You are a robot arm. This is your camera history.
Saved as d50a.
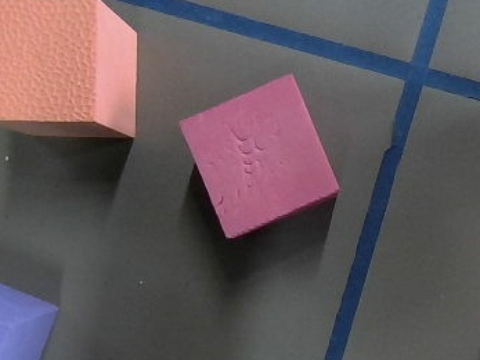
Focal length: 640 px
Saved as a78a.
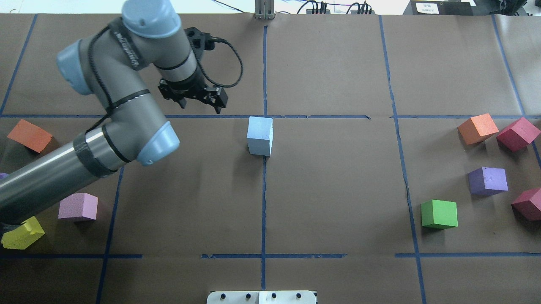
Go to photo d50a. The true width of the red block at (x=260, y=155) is 6.0 cm.
